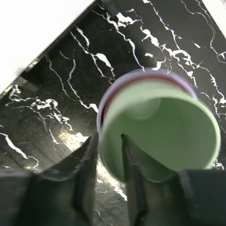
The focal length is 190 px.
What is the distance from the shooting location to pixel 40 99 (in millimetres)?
274

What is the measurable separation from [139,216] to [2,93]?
246 millimetres

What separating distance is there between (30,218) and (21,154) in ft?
0.979

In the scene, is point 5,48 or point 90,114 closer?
point 5,48

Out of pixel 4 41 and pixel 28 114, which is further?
pixel 28 114

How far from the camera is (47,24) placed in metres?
0.214

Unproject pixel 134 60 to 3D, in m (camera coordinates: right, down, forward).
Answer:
(0.031, -0.076, 0.264)

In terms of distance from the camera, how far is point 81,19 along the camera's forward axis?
247mm

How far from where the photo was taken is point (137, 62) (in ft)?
0.869

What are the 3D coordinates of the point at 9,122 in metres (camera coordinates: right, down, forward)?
(-0.160, 0.015, 0.282)

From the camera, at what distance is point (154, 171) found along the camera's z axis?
0.251 ft

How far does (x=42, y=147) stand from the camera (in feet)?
0.969

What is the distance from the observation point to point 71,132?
0.952 ft

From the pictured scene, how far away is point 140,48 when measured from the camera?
0.853 feet

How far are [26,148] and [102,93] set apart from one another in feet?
0.499

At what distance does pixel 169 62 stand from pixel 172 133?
12.2 centimetres

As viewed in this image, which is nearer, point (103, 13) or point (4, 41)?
point (4, 41)
